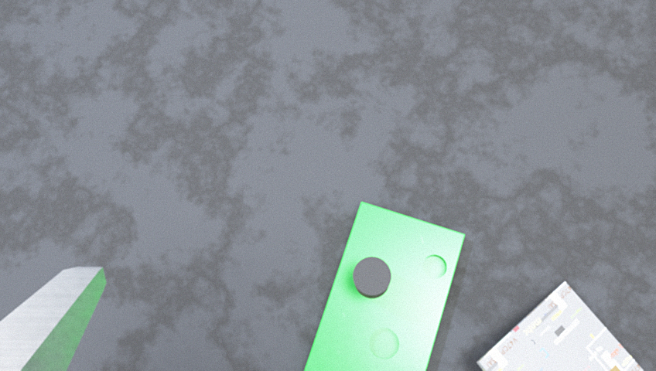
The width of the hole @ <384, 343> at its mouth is 20 mm.
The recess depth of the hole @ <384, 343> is 4 mm.
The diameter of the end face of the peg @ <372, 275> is 24 mm.
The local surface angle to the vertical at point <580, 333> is 69 degrees.
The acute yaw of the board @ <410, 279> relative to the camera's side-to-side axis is 71 degrees.
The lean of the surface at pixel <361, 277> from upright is 90 degrees.
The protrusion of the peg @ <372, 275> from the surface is 36 mm.
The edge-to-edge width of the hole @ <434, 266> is 16 mm.
